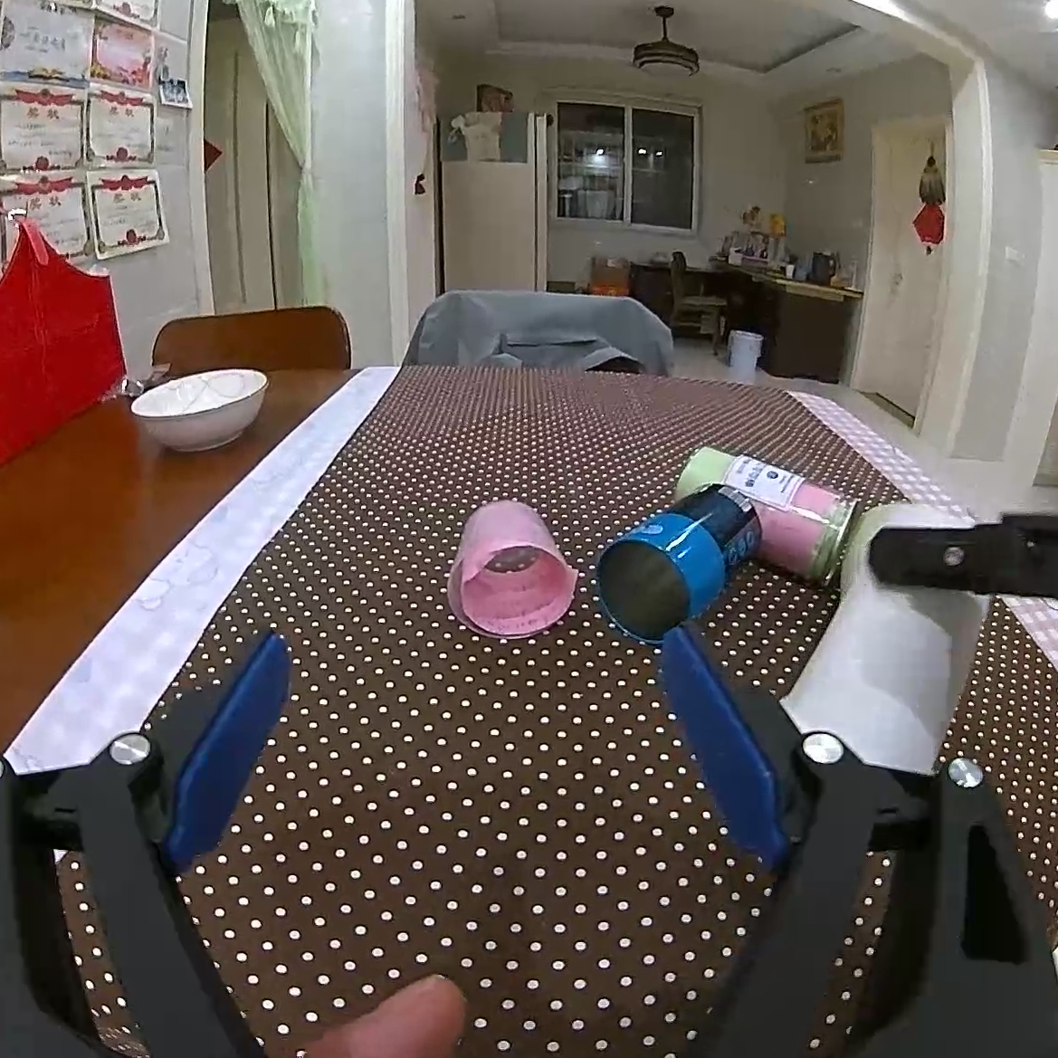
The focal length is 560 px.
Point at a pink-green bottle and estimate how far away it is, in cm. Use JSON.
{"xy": [776, 498], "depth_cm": 34.6}
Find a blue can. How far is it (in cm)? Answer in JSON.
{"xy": [677, 570], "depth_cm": 27.6}
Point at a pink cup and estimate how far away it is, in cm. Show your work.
Pixel: (509, 575)
Edges: (456, 555), (575, 590)
Size in pixels = sqrt((575 - 456)**2 + (590 - 555)**2) = 124 px
Real size ~ 6.9 cm
Depth = focal length * real size / size in pixels = 560 * 6.9 / 124 = 31.2 cm
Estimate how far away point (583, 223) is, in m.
4.54
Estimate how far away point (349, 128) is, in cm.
199.2
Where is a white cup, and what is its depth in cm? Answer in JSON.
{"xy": [890, 661], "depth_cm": 13.4}
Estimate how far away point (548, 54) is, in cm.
373.7
